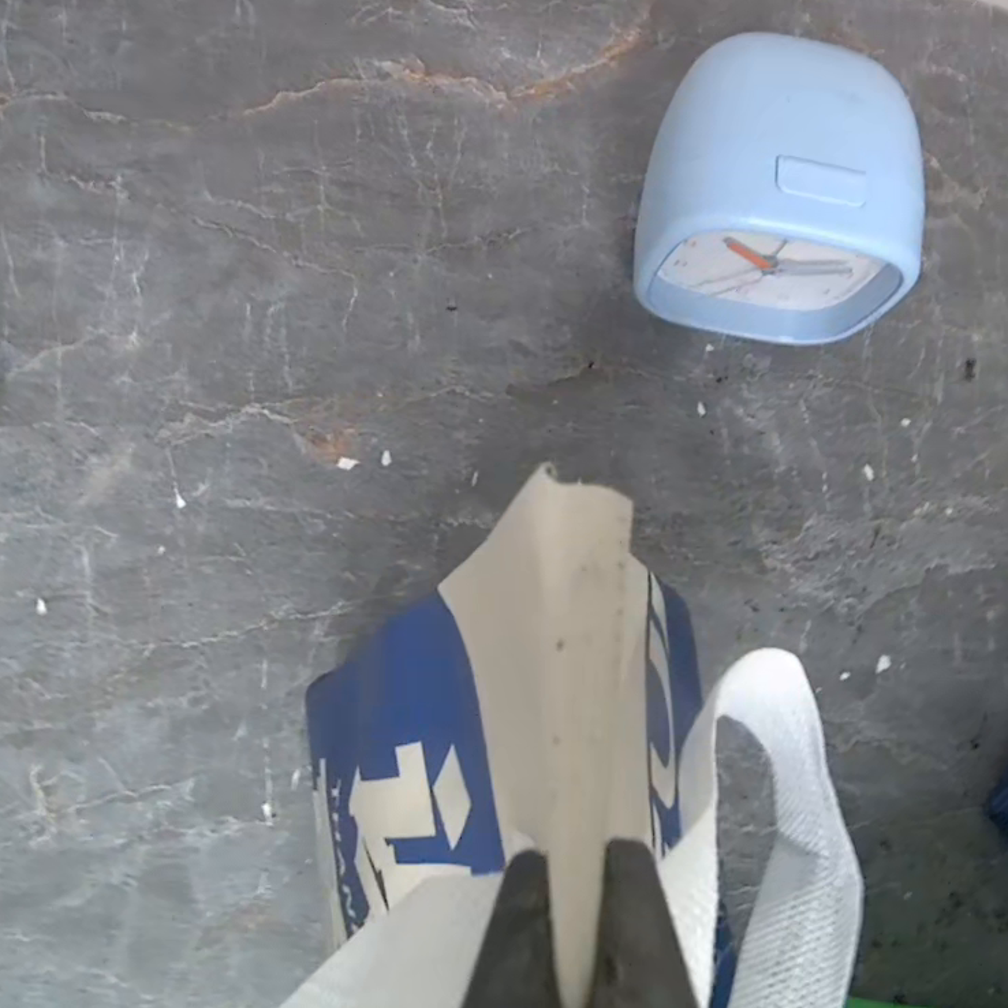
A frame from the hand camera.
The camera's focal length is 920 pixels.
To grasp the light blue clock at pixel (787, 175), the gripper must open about 0.091 metres.
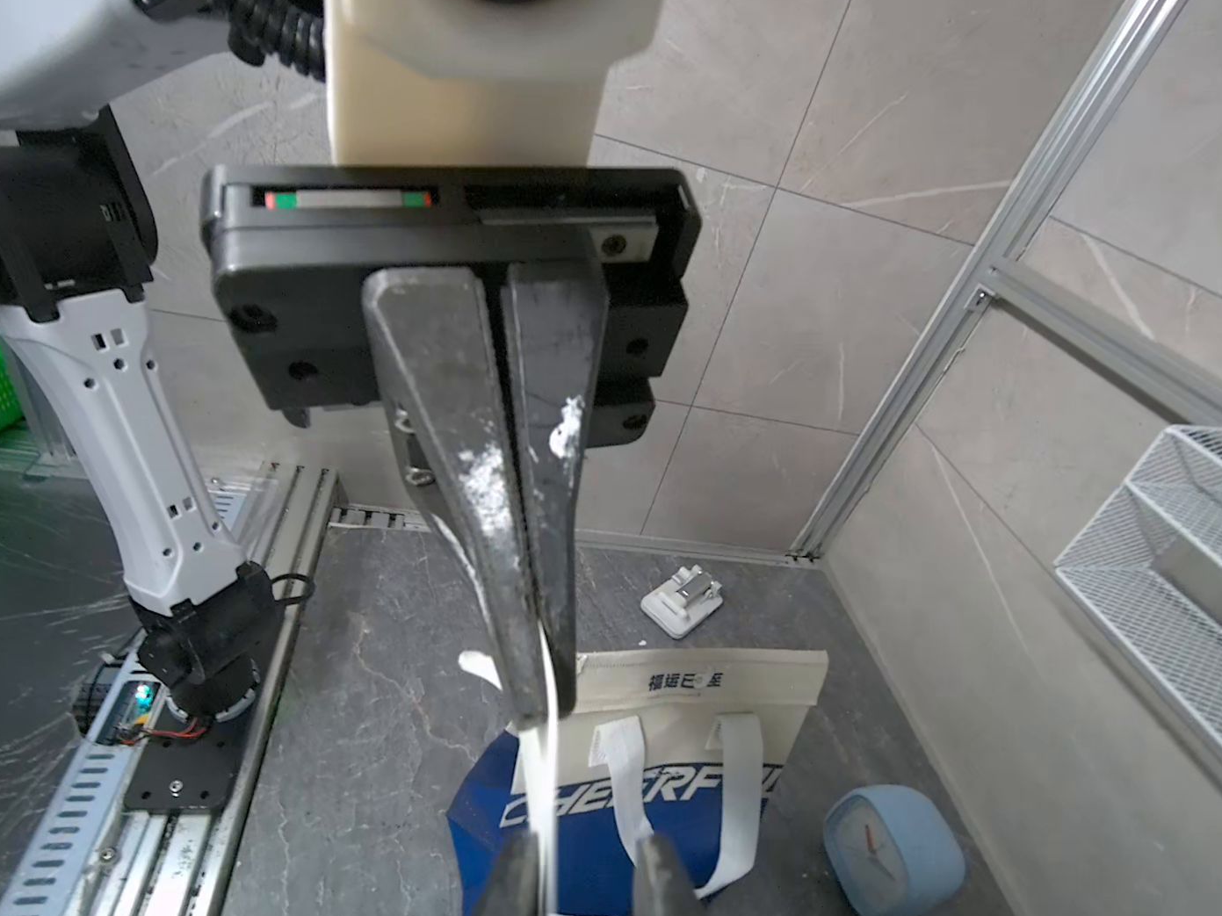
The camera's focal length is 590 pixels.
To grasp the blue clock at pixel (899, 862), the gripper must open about 0.106 metres.
